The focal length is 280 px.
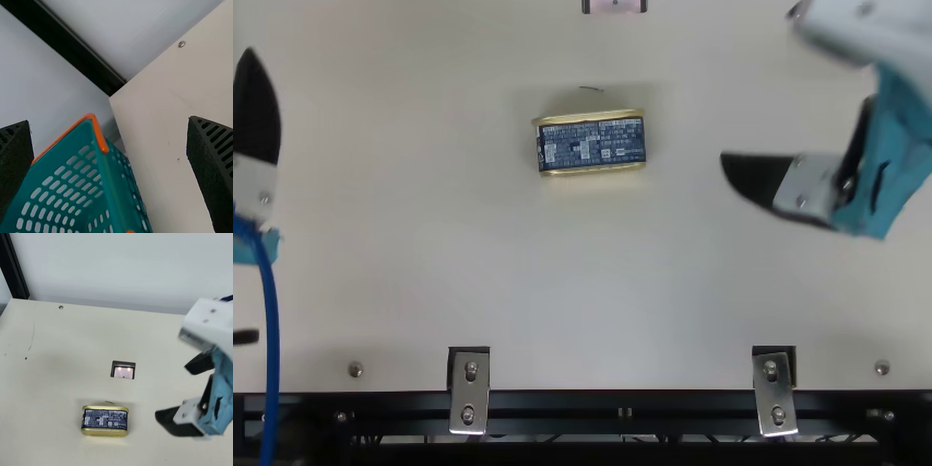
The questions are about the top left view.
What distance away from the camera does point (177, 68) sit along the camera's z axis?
44.9cm

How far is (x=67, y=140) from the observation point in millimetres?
494

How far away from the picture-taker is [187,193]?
328 millimetres

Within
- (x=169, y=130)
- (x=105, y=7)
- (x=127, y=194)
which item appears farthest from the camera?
(x=105, y=7)

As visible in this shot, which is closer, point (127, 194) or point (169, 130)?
point (127, 194)

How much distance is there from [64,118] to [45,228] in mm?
228

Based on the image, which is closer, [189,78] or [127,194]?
[127,194]

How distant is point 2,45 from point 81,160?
0.246 metres

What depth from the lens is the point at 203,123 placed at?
120 mm

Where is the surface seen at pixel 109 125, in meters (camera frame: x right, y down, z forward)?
(-0.015, 0.021, 0.617)

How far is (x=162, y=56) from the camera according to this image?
19.29 inches

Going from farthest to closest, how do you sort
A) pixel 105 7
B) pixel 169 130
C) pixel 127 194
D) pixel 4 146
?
pixel 105 7
pixel 169 130
pixel 127 194
pixel 4 146

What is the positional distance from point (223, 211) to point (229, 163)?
0.055ft

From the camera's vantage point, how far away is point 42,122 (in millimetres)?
611

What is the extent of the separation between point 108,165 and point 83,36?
26.2 centimetres

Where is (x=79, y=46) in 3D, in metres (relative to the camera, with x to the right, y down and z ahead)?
(-0.060, -0.116, 0.470)

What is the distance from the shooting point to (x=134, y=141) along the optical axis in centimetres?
43.2

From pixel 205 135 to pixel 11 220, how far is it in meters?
0.479

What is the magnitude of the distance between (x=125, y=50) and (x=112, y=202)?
0.322 m

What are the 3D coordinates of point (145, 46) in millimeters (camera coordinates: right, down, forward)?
(56, -135, 542)

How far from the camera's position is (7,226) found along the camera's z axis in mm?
485

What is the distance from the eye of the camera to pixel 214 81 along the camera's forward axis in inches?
15.20

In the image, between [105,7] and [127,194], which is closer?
[127,194]
